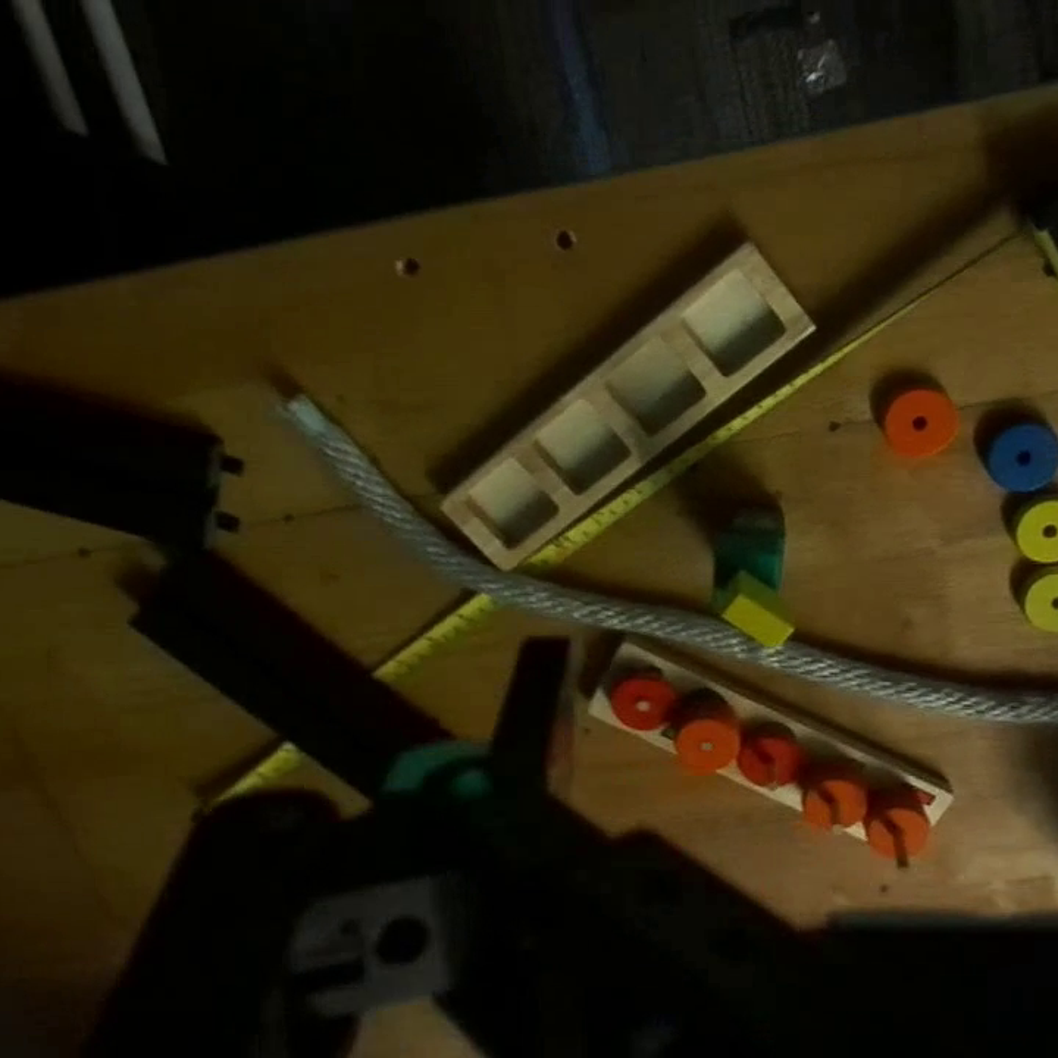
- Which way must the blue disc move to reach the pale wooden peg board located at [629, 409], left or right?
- Left.
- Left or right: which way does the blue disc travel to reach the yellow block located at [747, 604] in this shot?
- Left.
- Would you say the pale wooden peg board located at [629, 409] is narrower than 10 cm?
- Yes.
